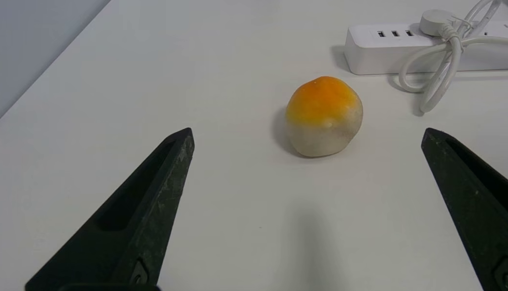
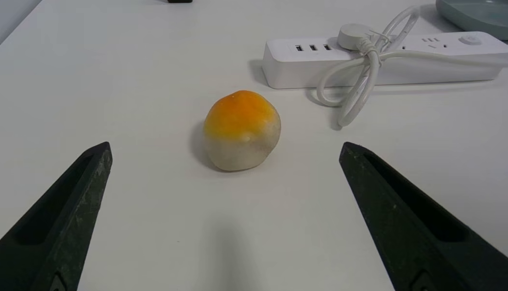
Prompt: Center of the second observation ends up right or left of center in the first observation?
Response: right

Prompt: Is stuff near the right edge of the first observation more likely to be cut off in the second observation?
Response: no

